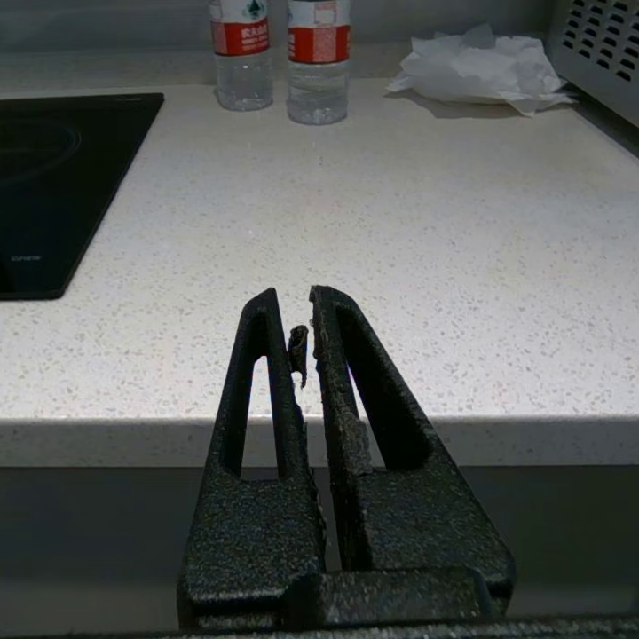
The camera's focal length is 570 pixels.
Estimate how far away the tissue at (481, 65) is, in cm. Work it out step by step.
Physical span ≈ 15.8 cm
Edges: (411, 54), (560, 78)
Span in pixels = √((560 − 411)² + (78 − 54)²) = 151 px
Depth = focal length × physical span / span in pixels = 570 × 15.8 / 151 = 59.6 cm
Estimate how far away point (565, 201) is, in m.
0.437
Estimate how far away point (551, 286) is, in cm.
35.1
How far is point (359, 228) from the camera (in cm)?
41.6
